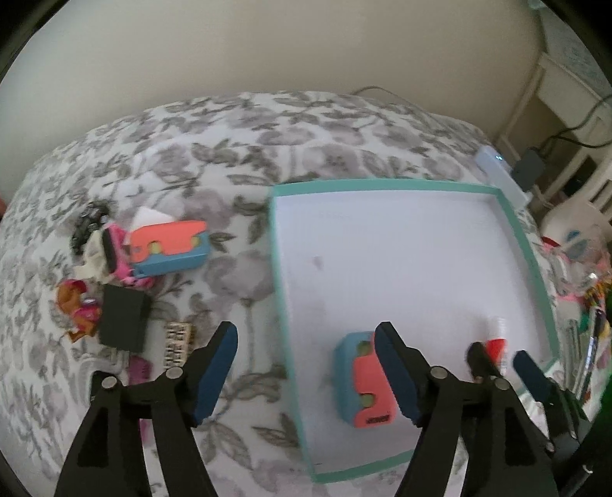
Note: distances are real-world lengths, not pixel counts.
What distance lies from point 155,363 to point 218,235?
0.426 ft

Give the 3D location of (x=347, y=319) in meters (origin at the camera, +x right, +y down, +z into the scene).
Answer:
(0.032, 0.054, 0.176)

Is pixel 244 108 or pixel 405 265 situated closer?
pixel 405 265

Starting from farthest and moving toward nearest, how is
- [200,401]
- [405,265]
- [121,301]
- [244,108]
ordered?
[244,108], [405,265], [121,301], [200,401]

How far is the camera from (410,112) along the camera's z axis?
34.8 cm

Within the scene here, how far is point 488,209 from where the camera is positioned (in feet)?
0.808

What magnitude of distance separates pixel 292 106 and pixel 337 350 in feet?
1.116

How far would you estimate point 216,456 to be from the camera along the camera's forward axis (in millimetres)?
119

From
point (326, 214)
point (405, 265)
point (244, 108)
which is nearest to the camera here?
point (405, 265)

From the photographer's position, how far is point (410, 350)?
86 mm

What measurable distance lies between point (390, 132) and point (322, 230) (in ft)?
0.684

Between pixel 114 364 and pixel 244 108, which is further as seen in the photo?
pixel 244 108

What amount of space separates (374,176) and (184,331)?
0.800 ft

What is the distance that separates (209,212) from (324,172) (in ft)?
0.422

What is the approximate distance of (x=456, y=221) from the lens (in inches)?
9.04

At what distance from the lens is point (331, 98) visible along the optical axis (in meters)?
0.344

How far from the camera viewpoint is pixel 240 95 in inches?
13.60

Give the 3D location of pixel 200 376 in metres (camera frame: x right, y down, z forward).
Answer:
(-0.037, 0.044, 0.069)

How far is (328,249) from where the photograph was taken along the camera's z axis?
20.4cm

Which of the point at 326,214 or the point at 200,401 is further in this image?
the point at 326,214

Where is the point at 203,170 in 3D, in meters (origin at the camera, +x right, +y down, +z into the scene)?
(-0.120, -0.093, 0.251)

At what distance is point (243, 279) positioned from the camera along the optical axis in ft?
0.630

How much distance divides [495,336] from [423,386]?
0.527ft
